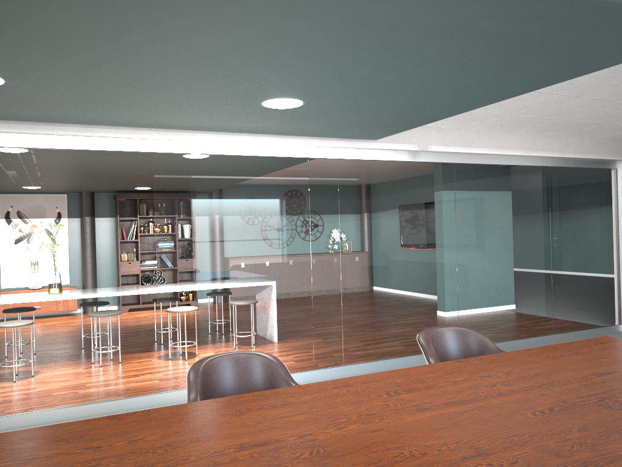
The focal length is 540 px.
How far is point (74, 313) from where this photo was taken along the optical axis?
9058 millimetres

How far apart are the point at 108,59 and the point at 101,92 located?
58cm

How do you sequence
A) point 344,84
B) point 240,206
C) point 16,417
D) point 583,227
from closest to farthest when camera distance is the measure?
point 344,84 < point 16,417 < point 240,206 < point 583,227

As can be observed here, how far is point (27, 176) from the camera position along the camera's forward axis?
260 inches

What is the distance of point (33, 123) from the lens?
3580 millimetres

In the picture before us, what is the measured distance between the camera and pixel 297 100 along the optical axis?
318 centimetres

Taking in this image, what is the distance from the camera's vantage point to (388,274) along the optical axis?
4.86 m

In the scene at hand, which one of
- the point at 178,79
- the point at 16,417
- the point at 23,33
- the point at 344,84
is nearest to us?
the point at 23,33

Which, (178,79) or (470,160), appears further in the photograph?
(470,160)

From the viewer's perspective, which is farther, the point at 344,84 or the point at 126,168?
the point at 126,168

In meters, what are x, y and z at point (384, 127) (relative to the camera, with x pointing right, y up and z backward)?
(0.56, 0.81, -4.12)

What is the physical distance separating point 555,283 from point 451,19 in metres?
4.48

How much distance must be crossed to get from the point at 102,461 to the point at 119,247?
26.5ft

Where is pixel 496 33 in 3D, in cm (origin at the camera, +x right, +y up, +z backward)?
(75, 81, -217)

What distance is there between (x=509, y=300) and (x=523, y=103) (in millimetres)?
2189

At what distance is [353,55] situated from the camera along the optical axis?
2.39 m

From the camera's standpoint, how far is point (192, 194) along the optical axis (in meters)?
4.11

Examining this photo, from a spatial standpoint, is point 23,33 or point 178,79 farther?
point 178,79

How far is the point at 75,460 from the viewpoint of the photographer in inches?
52.5

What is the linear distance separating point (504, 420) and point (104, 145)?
10.7ft

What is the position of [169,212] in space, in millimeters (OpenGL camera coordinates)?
(-1062, 158, -4051)

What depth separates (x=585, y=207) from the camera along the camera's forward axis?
5961 millimetres

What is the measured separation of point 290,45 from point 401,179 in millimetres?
2850
